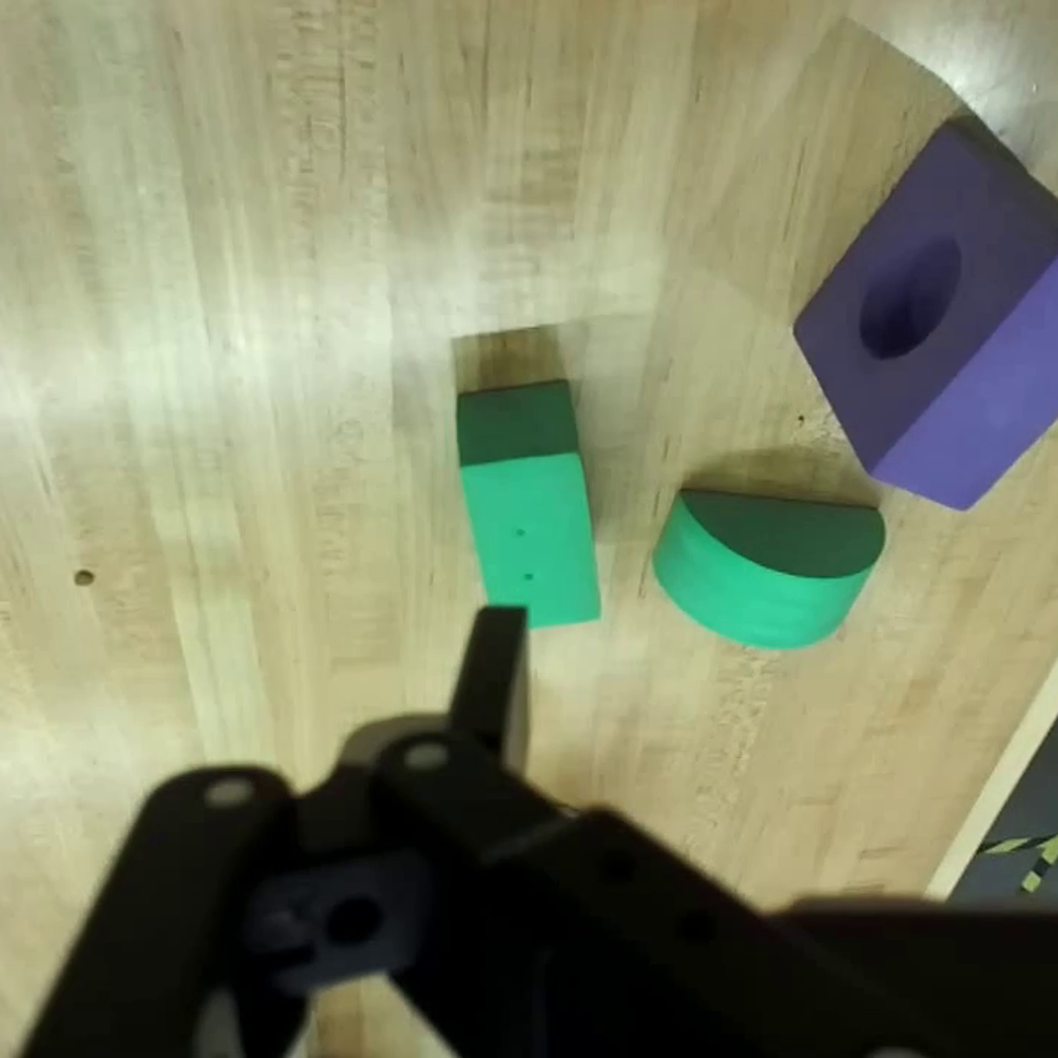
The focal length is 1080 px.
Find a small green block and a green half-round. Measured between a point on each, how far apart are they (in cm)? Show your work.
Small green block: pixel (519, 460), depth ≈ 31.5 cm
Green half-round: pixel (761, 556), depth ≈ 36.5 cm
Offset in the image plane ≈ 8.2 cm
Depth offset = 36.5 − 31.5 = 5.0 cm
Straight-line distance = √(offset in the image plane² + depth offset²) = √(8.2² + 5.0²) = 9.6 cm
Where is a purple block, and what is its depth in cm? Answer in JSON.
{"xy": [976, 310], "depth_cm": 27.1}
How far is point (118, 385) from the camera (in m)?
0.320
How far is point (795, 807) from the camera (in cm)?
53.6
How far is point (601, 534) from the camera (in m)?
0.392
